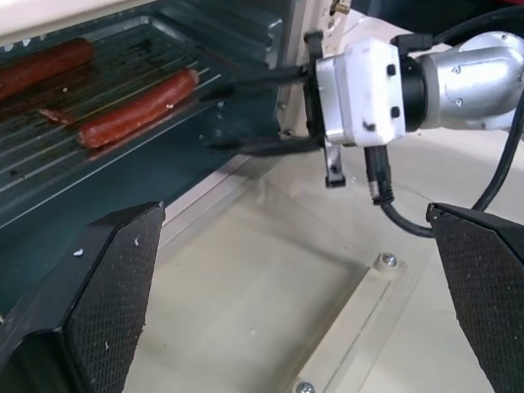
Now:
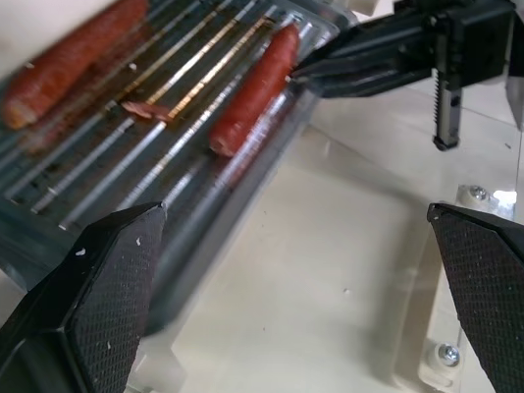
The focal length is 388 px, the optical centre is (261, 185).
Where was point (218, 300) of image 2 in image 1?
hidden
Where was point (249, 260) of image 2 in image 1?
[176, 292]
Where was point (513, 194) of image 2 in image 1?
hidden
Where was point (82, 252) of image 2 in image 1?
on the gripper
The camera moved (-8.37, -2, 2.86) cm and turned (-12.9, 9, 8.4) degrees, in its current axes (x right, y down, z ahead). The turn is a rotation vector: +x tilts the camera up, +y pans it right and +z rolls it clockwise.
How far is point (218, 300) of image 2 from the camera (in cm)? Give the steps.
In image 1: hidden, so can't triangulate
Depth by eye ≈ 21.3 cm
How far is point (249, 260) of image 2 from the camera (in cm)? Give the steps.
In image 1: (176, 292)
Lens distortion: small
Corrected for the turn = (176, 292) rotated by (12.9, -9, -8.4) degrees = (125, 221)
Shift in x = 125 - 249 = -124 px
Pixels from centre = 125 - 261 = -136 px
Depth = (focal length · move right - pixels from centre · move ahead) / shift = (388 · (-8.37) - (-136) · 2.86) / (-124) = (-3247.56 - (-388.96)) / (-124) = -2858.6 / (-124) = 23.1 cm
